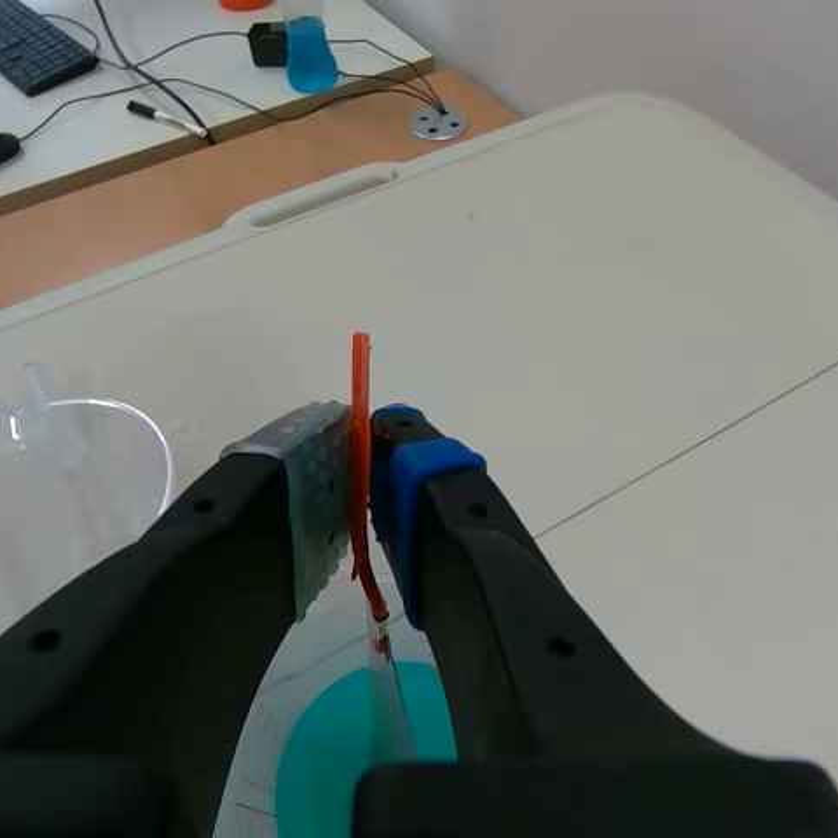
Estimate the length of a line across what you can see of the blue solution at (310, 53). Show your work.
Physical size ≈ 5.8 cm
Edge pixels: (287, 60), (330, 49)
Apparent size = √((330 − 287)² + (60 − 49)²) = 44 px
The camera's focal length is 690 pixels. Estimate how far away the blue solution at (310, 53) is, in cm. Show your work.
Distance = focal length × physical size / apparent size = 690 × 5.8 / 44 = 91.0 cm
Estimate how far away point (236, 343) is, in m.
0.368
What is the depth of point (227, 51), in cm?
99.2
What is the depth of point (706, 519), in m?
0.301
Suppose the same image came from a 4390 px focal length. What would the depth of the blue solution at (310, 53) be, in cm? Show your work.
Distance = focal length × physical size / apparent size = 4390 × 5.8 / 44 = 578.7 cm
